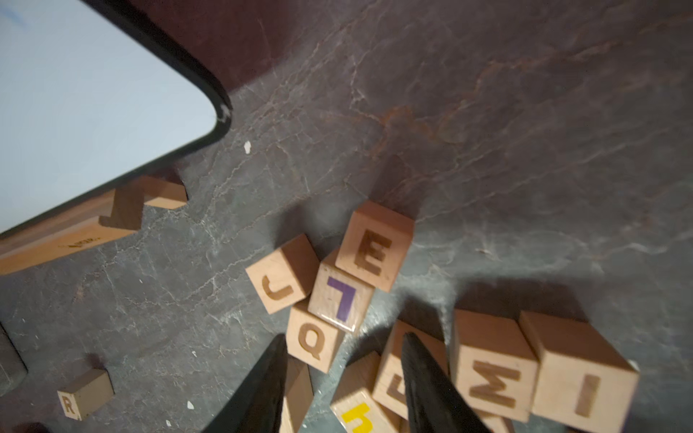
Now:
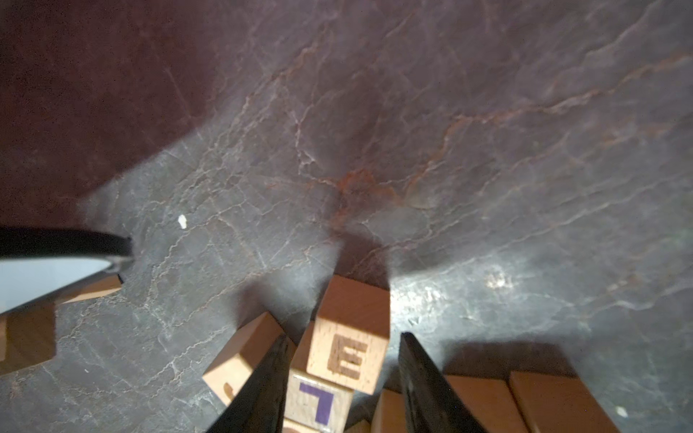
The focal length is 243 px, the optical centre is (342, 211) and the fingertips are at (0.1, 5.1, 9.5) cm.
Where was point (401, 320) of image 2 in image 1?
[421, 250]
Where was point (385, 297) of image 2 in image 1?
[410, 222]
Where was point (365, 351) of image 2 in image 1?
[389, 248]
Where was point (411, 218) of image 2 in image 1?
[441, 151]
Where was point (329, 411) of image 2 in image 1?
[349, 306]
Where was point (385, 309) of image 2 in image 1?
[409, 224]
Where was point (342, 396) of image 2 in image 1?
[363, 291]
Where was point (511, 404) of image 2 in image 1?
[521, 339]
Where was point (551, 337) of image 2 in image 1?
[564, 278]
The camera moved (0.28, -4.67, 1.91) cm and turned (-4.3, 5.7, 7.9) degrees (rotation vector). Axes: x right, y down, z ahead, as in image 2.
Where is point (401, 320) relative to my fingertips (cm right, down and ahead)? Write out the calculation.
In image 1: (421, 250)
Lens distortion: small
Corrected for the turn = (421, 250) rotated by (4.3, -5.7, -7.9) degrees = (398, 222)
Disparity in y = 222 - 320 = -98 px
Pixels from centre = 222 - 211 = 11 px
Depth = (focal length × move down - pixels from centre × move ahead) / disparity = (243 × (-4.67) - 11 × 1.91) / (-98) = (-1134.81 - 21.01) / (-98) = -1155.82 / (-98) = 11.8 cm
Right of the camera ≈ 2.8 cm
Down from the camera ≈ 4.9 cm
Offset = (right, down, depth) - fingertips = (2.8, 4.9, 11.8) - (0.1, 5.1, 9.5) = (2.7, -0.2, 2.3) cm
Is that point where the fingertips would close? no
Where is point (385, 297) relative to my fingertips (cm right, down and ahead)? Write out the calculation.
In image 1: (410, 222)
Lens distortion: small
Corrected for the turn = (410, 222) rotated by (4.3, -5.7, -7.9) degrees = (384, 196)
Disparity in y = 196 - 297 = -101 px
Pixels from centre = 196 - 211 = -15 px
Depth = (focal length × move down - pixels from centre × move ahead) / disparity = (243 × (-4.67) - (-15) × 1.91) / (-101) = (-1134.81 - (-28.65)) / (-101) = -1106.16 / (-101) = 11.0 cm
Right of the camera ≈ 1.9 cm
Down from the camera ≈ 3.6 cm
Offset = (right, down, depth) - fingertips = (1.9, 3.6, 11.0) - (0.1, 5.1, 9.5) = (1.8, -1.5, 1.5) cm
Is that point where the fingertips would close? no
